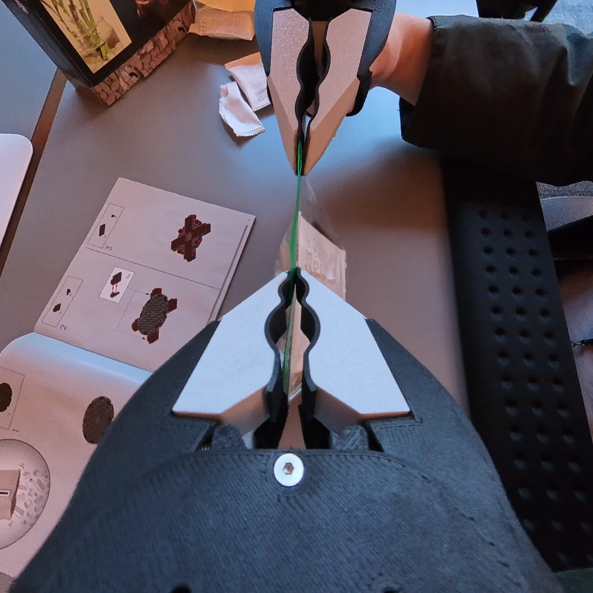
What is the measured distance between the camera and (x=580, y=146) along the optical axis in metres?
0.243

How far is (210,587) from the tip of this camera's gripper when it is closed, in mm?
130

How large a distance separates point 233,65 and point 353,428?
0.457 meters

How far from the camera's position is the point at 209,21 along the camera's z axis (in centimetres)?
33.8

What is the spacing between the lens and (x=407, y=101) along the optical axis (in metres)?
0.285

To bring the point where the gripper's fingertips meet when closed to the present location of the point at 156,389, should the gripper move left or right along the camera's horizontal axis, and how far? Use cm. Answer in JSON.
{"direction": "left", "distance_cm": 3.9}

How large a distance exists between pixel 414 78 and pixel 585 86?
145 millimetres

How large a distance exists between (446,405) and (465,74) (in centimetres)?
30.7

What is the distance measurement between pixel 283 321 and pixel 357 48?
0.179 m

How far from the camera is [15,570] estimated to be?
8.30 inches

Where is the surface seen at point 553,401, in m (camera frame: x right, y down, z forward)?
(0.234, 0.095, 0.227)

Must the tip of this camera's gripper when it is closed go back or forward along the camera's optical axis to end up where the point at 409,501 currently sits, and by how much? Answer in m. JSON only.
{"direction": "back", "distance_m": 0.107}

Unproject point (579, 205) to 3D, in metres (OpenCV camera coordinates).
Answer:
(0.463, -0.148, 0.407)

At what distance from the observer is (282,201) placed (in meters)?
0.298

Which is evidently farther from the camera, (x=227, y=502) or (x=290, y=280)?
(x=290, y=280)

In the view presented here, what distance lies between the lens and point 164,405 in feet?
0.218

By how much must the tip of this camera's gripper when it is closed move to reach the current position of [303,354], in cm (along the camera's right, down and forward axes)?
(0.5, 5.3, 1.1)

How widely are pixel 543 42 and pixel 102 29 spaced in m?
0.448

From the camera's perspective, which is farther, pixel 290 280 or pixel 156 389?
pixel 290 280

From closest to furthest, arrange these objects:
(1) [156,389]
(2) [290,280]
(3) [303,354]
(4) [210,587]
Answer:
(4) [210,587] → (1) [156,389] → (2) [290,280] → (3) [303,354]

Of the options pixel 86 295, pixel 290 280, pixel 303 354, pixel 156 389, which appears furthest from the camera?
pixel 86 295

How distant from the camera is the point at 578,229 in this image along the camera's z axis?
1.126 ft

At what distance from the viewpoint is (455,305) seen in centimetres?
26.9

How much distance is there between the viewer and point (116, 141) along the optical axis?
1.041ft

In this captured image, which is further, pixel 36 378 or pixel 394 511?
pixel 36 378

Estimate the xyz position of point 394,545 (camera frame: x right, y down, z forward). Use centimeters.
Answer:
(1.6, 4.1, 4.1)

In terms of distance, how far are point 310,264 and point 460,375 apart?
202mm
